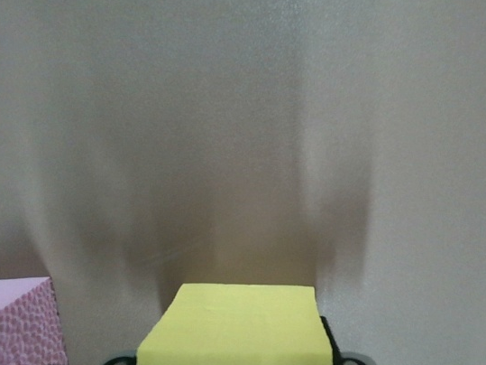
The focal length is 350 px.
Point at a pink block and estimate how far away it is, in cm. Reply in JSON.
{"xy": [18, 330], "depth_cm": 14.0}
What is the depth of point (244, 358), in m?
0.11
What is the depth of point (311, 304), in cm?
14.8
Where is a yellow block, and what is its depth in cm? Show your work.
Pixel: (234, 355)
Edges: (137, 354), (331, 354)
Span in the image = 331 − 137 = 194 px
Real span ≈ 6.3 cm
Depth = focal length × real span ÷ span in the image = 350 × 6.3 ÷ 194 = 11.4 cm
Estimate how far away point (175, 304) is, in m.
0.14
